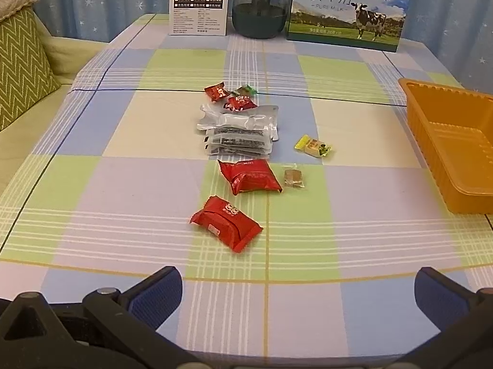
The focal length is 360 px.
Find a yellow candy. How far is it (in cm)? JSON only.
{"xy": [314, 146], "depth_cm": 47.6}
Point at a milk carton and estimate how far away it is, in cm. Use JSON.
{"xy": [349, 10], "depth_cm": 74.3}
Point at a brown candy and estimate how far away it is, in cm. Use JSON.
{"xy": [294, 177], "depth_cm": 42.6}
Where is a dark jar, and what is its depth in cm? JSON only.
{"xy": [260, 3], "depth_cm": 71.4}
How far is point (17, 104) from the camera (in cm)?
93.7
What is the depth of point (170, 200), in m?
0.384
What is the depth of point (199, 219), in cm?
35.1
